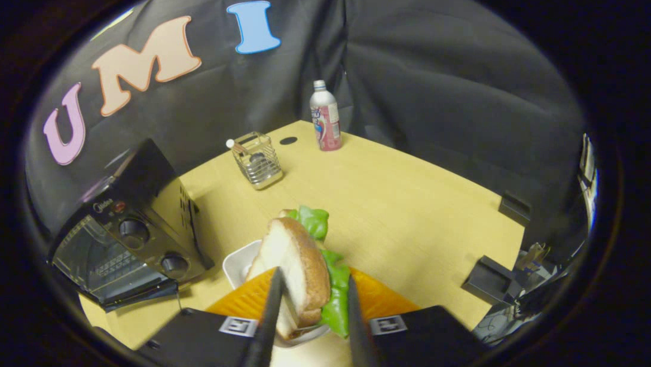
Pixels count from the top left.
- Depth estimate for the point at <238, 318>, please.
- 2.3 inches.
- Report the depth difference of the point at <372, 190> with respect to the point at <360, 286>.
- 9.6 inches.
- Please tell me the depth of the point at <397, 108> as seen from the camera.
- 29.6 inches.
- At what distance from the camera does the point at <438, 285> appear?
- 7.0 inches.
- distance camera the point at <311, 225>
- 5.7 inches.
